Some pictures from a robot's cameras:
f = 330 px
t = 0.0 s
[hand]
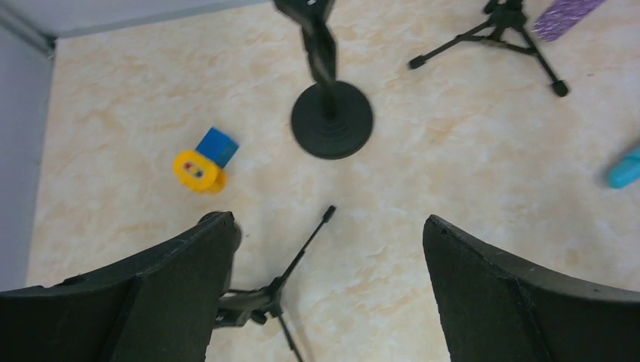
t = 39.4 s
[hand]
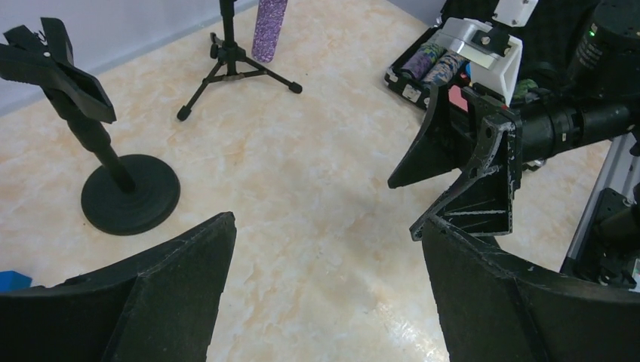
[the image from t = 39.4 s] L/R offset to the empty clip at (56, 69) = left: 0.182 m
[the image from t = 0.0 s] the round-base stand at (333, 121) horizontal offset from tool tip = right: 0.010 m
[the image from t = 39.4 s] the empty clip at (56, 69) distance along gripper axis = 0.117 m
